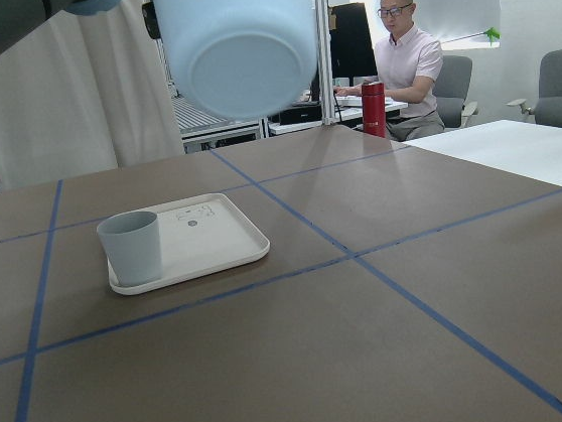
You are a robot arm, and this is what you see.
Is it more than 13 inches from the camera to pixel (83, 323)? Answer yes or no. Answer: Yes
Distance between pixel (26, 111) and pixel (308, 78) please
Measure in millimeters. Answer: Approximately 1597 millimeters.
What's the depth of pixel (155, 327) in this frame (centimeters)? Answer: Depth: 51.7 centimeters.
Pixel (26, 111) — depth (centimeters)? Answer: About 164.6 centimeters.
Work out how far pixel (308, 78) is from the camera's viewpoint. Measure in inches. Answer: 14.5 inches or so.
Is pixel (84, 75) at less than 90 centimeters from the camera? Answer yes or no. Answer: No
